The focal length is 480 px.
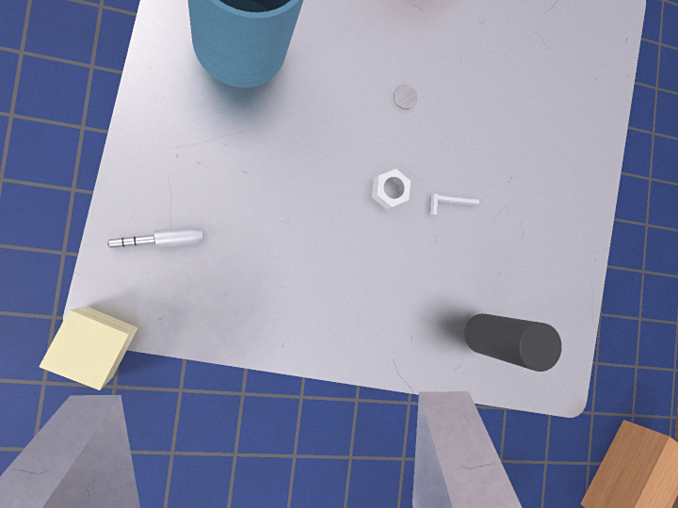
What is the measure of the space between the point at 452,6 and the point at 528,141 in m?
0.13

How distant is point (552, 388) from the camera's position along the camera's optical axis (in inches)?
16.07

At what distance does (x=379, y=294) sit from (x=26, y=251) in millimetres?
246

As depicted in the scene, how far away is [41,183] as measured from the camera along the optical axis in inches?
12.57

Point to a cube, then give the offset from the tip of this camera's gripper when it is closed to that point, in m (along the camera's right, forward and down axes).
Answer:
[88, 347], offset (-0.139, 0.209, 0.024)

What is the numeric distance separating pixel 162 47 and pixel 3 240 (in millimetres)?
168

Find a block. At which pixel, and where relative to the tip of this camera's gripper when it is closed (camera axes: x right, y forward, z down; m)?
(636, 471), offset (0.250, 0.308, 0.143)

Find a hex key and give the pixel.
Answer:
(450,199)

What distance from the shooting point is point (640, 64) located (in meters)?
0.45

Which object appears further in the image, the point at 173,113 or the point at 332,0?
the point at 332,0

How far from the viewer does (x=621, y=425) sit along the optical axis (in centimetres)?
42.4

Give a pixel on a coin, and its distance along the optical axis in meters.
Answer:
[405, 97], 0.382 meters

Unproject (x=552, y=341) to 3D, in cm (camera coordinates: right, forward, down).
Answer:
(14.4, 32.4, 5.9)

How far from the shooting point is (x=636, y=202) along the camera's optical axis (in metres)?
0.44

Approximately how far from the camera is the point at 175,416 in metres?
0.34

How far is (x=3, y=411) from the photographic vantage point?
309 millimetres

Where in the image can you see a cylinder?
(514, 341)

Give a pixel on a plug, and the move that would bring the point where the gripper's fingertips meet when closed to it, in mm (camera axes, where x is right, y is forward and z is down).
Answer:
[161,238], offset (-109, 244, -43)

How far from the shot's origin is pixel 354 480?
364 mm

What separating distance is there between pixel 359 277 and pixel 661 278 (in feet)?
0.95

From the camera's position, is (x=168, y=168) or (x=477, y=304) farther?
(x=477, y=304)

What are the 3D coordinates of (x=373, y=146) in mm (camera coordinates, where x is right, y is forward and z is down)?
(27, 376, -84)
